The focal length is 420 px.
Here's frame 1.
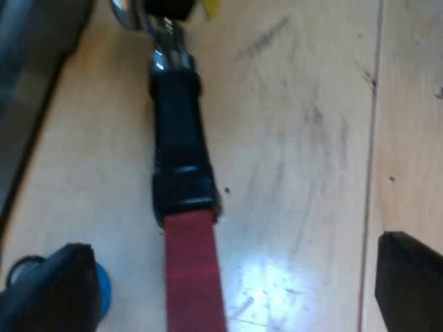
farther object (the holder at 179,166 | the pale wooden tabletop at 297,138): the pale wooden tabletop
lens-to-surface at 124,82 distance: 34 centimetres
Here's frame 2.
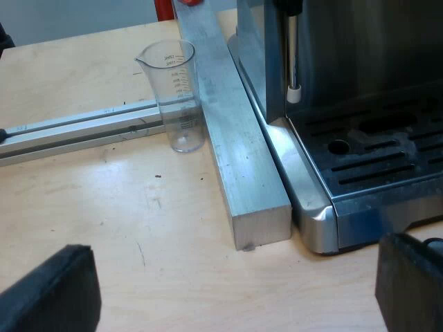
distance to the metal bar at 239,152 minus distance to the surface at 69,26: -46 centimetres
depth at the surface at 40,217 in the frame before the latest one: 30 centimetres
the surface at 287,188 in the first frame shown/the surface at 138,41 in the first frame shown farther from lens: the surface at 138,41 in the first frame shown
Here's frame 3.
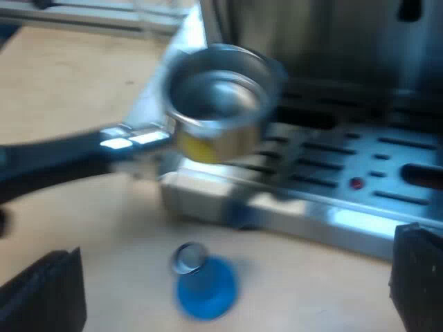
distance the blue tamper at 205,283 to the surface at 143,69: 30 centimetres
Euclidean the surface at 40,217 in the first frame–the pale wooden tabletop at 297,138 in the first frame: 19 centimetres
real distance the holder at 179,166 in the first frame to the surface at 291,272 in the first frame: 14 centimetres
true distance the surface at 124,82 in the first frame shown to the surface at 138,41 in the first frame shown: 4 centimetres
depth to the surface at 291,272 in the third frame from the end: 28 centimetres
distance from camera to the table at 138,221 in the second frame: 41 centimetres
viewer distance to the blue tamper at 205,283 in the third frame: 30 centimetres
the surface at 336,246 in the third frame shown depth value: 35 centimetres
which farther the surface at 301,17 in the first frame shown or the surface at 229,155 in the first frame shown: the surface at 301,17 in the first frame shown
